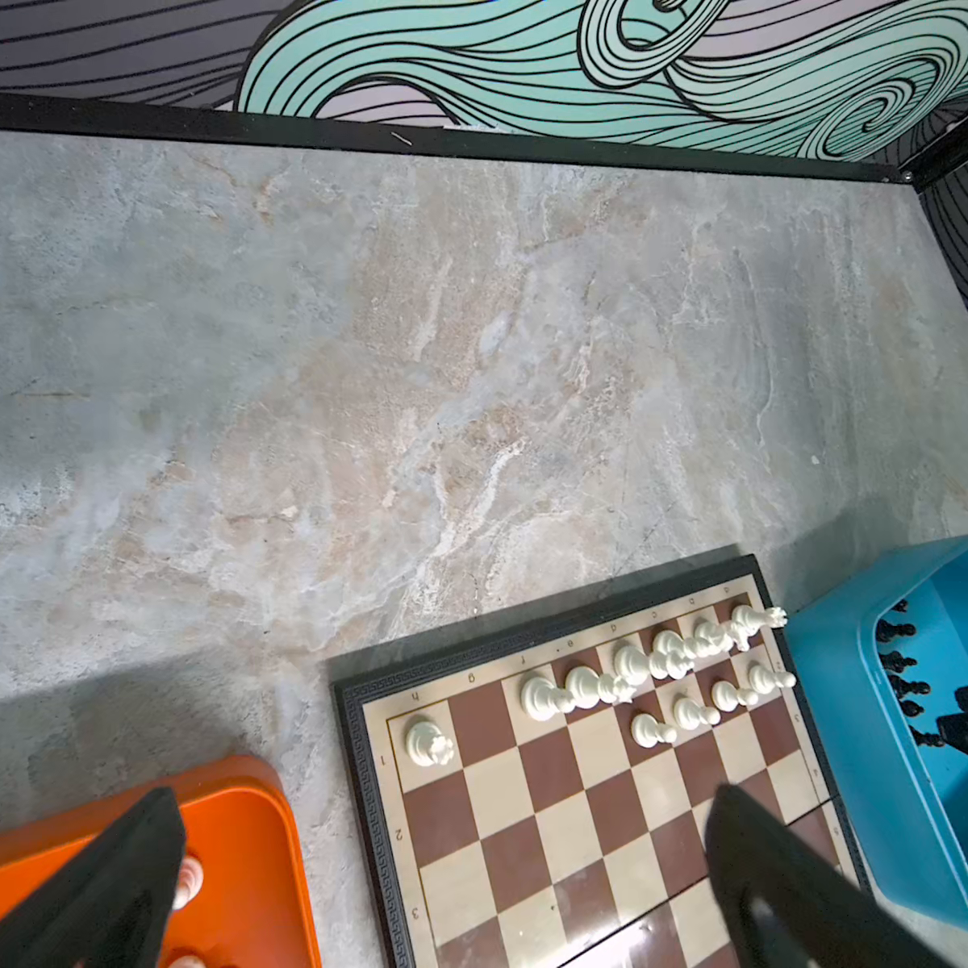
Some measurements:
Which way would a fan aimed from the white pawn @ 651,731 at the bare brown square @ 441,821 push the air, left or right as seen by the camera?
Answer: Left
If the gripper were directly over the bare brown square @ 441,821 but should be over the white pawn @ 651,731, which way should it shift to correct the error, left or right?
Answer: Right
